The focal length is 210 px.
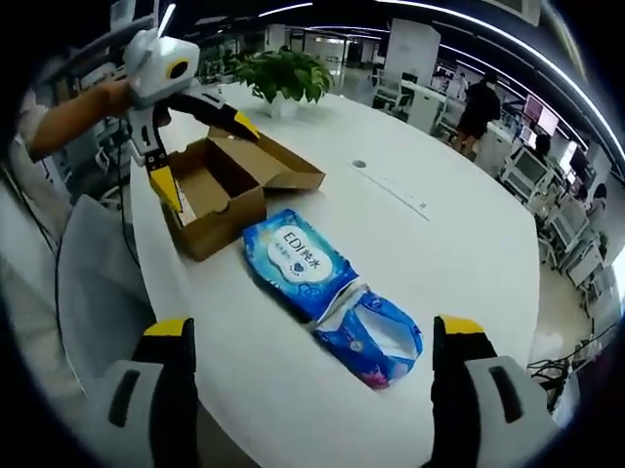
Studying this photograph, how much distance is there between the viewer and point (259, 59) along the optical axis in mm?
530

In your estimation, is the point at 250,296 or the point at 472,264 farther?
the point at 472,264

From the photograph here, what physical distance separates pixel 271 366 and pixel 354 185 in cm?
41.9

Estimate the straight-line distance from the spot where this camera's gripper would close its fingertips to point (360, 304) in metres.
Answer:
0.138

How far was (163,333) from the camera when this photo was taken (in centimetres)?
6.8

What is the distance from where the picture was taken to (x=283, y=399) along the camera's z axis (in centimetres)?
20.3

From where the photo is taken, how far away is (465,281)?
331mm

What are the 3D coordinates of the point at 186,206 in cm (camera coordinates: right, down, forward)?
(-23.3, -4.5, 32.4)

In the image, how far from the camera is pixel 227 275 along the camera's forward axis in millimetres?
317

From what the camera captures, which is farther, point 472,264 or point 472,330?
point 472,264

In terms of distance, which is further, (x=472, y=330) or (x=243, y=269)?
(x=243, y=269)

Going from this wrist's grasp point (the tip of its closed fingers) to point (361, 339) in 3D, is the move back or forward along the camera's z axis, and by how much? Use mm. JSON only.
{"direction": "forward", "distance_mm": 93}

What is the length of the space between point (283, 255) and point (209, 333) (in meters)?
0.170

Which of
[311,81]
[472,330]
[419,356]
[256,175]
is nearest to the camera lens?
[472,330]

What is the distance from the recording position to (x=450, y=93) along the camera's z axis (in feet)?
10.841

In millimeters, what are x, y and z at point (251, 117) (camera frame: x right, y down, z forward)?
(-267, -490, 764)

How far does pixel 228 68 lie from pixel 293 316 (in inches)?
261.99

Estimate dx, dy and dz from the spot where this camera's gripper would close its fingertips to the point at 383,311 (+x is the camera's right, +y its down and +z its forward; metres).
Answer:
(0.078, 0.048, 0.110)

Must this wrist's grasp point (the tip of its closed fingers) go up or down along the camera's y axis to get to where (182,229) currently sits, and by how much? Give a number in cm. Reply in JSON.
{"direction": "up", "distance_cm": 5.7}

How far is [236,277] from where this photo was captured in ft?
1.037

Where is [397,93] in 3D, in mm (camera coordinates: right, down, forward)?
(1312, -2138, 2470)

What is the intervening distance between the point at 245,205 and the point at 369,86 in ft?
17.077

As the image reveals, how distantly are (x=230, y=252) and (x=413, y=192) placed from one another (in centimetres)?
46.2

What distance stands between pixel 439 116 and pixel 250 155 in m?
3.034

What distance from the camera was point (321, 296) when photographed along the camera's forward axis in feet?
0.896

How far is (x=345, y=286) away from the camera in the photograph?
11.06 inches

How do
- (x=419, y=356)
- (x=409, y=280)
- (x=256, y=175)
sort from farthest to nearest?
(x=256, y=175), (x=409, y=280), (x=419, y=356)
